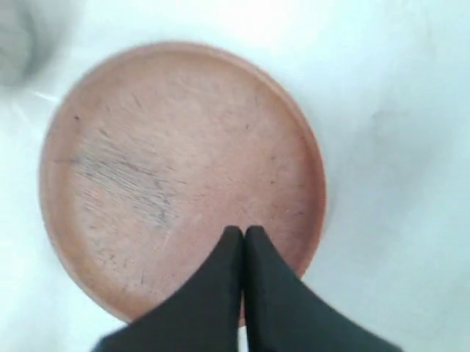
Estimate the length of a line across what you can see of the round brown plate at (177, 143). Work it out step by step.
Physical size ≈ 15.6 cm
Edge pixels: (42, 208), (312, 136)
Size in pixels = √((312 - 42)² + (208 - 136)²) = 279 px
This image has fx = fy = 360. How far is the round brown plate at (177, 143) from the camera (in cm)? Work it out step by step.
Distance from the camera = focal length · physical size / size in pixels = 360 · 15.6 / 279 = 20.1 cm
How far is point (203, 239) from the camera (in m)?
0.197
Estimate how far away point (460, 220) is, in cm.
18.9
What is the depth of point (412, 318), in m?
0.198
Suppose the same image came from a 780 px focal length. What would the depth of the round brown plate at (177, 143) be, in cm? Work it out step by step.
Distance from the camera = focal length · physical size / size in pixels = 780 · 15.6 / 279 = 43.6 cm
